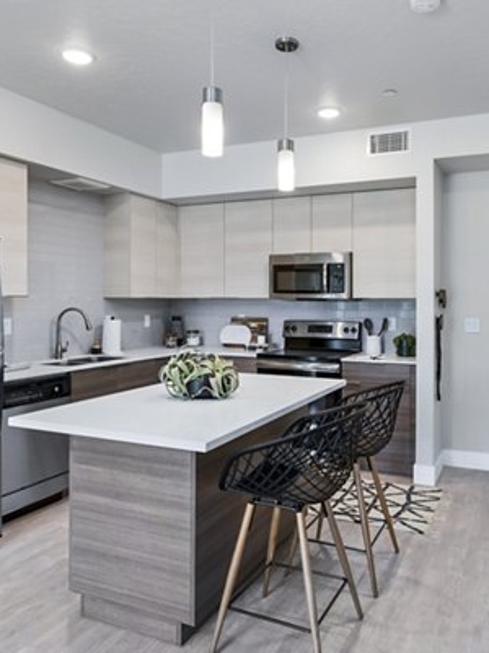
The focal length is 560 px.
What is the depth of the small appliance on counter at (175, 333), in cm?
553.9
